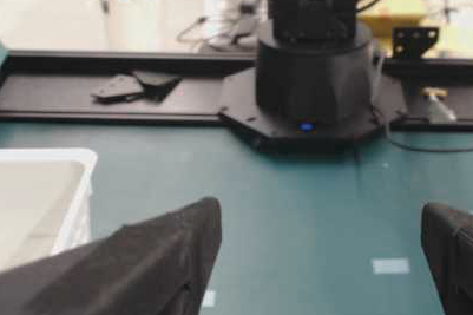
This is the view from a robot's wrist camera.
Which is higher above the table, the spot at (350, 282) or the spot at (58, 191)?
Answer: spot at (58, 191)
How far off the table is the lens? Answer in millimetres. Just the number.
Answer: 386
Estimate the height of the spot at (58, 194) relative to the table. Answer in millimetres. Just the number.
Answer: 91
